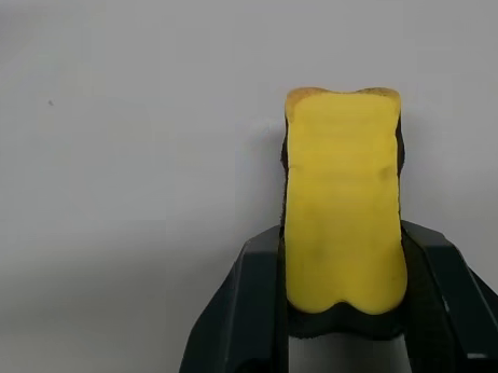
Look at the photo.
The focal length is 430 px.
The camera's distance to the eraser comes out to 9.4cm.
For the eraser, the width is 2.5cm.
